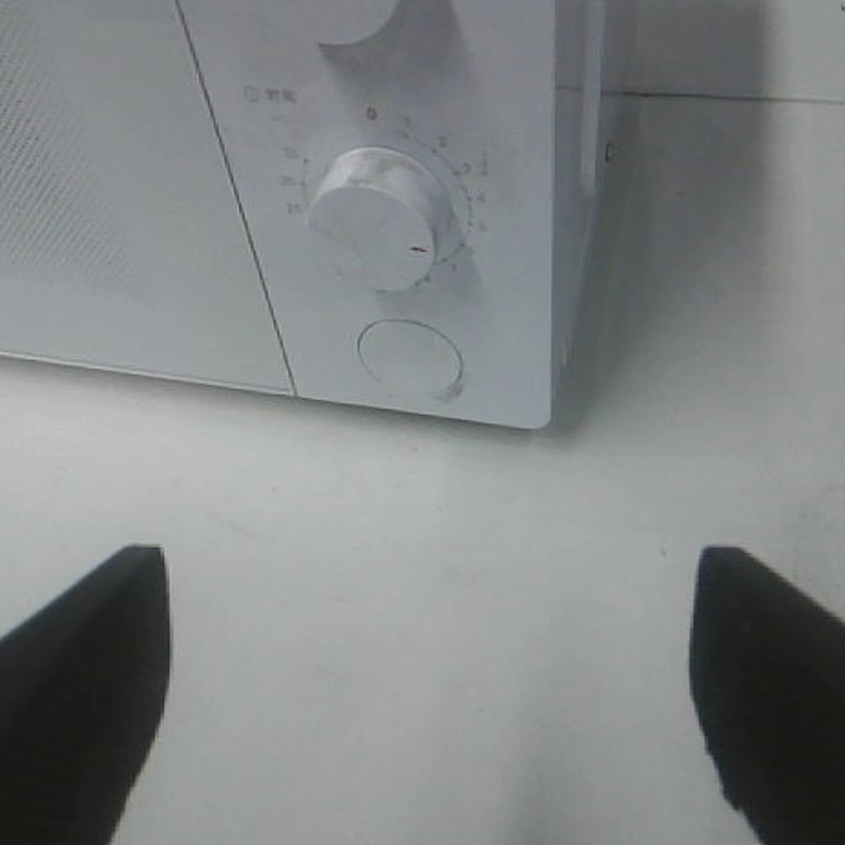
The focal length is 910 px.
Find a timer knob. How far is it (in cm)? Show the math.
Position in the image: (382, 210)
Edge pixels: (318, 187), (442, 249)
Size in the image = sqrt((442 - 318)^2 + (249 - 187)^2) = 139 px
Physical size ≈ 3.6 cm
Distance from the camera = focal length * physical size / size in the image = 910 * 3.6 / 139 = 23.6 cm
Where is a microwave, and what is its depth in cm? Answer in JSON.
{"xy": [305, 183], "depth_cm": 25.9}
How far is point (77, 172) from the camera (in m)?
0.280
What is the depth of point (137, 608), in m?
0.105
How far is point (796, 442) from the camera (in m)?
0.325
